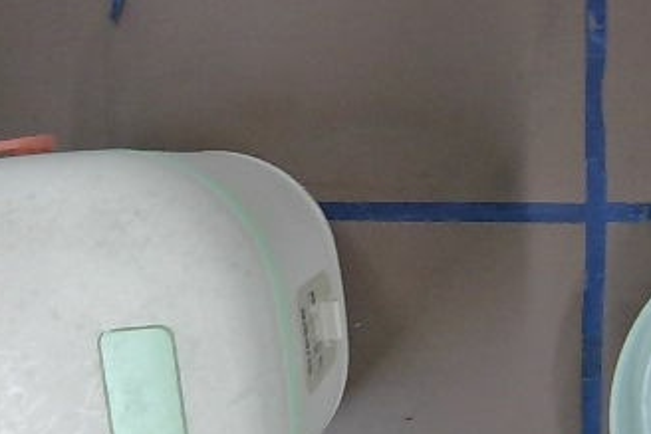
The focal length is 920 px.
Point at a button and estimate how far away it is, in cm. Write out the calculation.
Pixel: (137, 355)
Endpoints: (108, 399), (179, 389)
Size in the image = sqrt((179 - 108)^2 + (399 - 389)^2) = 72 px
Actual size ≈ 2.5 cm
Depth = focal length * actual size / size in the image = 920 * 2.5 / 72 = 31.9 cm
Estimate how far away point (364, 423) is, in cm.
48.8
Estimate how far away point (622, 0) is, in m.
0.44
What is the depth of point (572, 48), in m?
0.45
